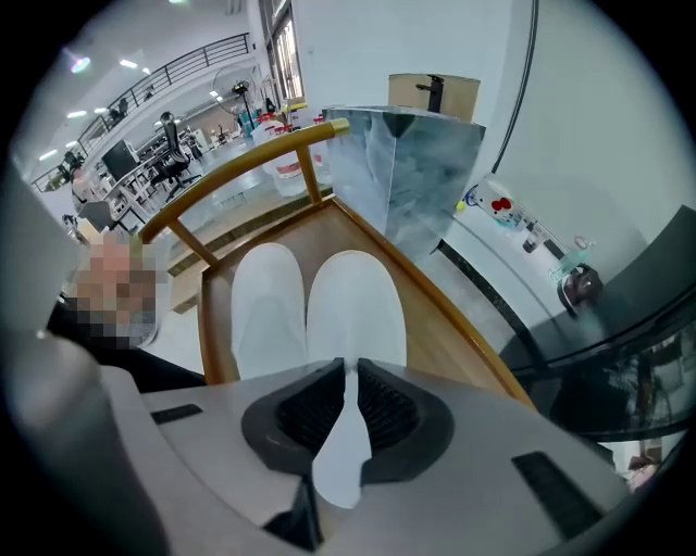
Given point (450, 248) and point (352, 180), return the one farther from the camera.
Answer:
point (450, 248)
What distance is point (371, 138) from the camera at?
Answer:
approximately 41.7 cm
Report the point-to-point distance between point (450, 248) and point (308, 190).
Answer:
approximately 103.4 cm
Please estimate how far point (272, 202) lies from point (352, 180).
Answer:
approximately 89.5 cm
Distance of point (426, 217) relative to point (371, 138)?
Answer:
approximately 44.1 cm
Report the depth value at point (272, 202).
Answer:
approximately 121.2 cm
